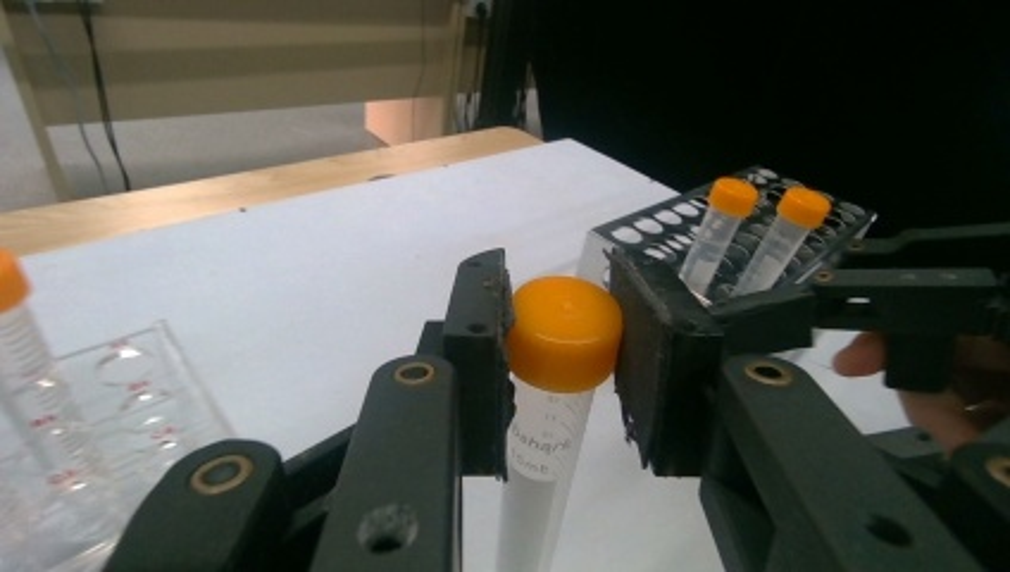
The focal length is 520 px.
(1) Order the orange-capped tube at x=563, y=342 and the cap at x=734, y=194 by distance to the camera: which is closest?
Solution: the orange-capped tube
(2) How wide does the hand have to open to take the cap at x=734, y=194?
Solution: 21 mm
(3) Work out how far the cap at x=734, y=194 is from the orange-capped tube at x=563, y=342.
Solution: 189 mm
